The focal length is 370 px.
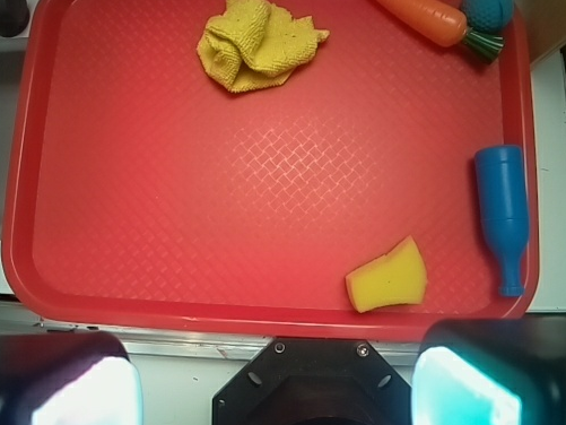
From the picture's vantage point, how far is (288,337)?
0.268m

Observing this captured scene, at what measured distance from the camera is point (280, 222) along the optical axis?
28.9cm

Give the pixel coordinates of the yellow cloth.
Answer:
[255, 43]

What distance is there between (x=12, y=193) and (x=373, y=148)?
0.285 m

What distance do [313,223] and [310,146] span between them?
0.200 ft

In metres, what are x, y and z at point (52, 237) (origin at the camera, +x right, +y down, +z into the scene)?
(-0.184, 0.020, 0.283)

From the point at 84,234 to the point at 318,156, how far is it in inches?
7.68

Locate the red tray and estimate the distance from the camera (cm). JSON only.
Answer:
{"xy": [260, 239], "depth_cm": 28.7}

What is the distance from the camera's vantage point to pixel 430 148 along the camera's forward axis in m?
0.299

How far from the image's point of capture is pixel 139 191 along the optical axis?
28.9cm

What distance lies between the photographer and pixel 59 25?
30.3cm

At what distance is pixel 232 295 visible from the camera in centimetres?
28.1

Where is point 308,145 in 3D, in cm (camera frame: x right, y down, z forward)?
(2.1, -5.3, 29.7)

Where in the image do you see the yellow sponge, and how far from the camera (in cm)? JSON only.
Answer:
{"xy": [389, 279], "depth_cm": 26.8}

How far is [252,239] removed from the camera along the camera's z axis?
287 mm

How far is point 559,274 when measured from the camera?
294 mm

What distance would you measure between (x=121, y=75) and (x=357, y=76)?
0.637 ft
